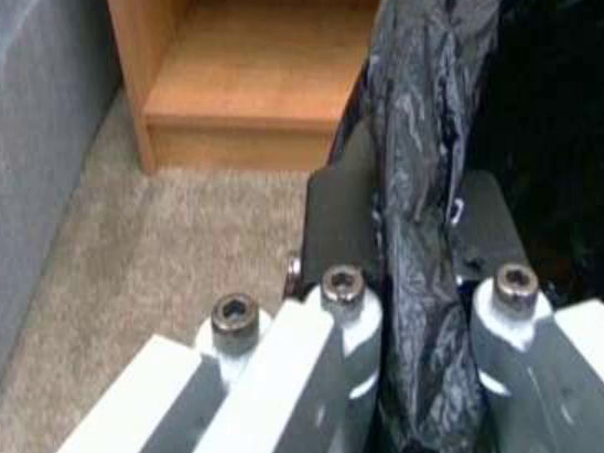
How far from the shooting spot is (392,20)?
11.6cm

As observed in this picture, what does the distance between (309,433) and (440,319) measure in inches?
1.07

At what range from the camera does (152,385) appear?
83 mm

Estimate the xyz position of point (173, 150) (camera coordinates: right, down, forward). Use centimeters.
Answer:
(-15.0, -6.8, 63.8)

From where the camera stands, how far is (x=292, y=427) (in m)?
0.076

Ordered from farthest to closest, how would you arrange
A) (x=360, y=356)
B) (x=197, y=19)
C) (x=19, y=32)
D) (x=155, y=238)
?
1. (x=197, y=19)
2. (x=155, y=238)
3. (x=19, y=32)
4. (x=360, y=356)

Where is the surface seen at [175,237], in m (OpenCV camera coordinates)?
(-0.135, 0.007, 0.594)

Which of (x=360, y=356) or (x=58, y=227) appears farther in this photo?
(x=58, y=227)

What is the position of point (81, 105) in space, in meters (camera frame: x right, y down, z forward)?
(-0.254, -0.106, 0.630)

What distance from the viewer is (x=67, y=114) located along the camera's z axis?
0.599m

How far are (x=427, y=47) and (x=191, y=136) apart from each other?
21.20 inches

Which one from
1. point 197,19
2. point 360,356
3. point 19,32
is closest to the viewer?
point 360,356

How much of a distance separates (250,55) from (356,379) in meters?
0.597

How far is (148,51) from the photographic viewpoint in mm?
610

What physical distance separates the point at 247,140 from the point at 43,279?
232 millimetres

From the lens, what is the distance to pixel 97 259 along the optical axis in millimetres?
579

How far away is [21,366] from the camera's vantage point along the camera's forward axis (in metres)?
0.507

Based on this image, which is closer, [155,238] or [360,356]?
[360,356]

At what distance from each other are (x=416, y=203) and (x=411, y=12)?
34 mm

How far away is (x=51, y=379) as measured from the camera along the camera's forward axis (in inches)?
19.73

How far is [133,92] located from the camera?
1.940 feet

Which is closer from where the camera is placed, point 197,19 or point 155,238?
point 155,238

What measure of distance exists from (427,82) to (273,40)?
23.33 inches
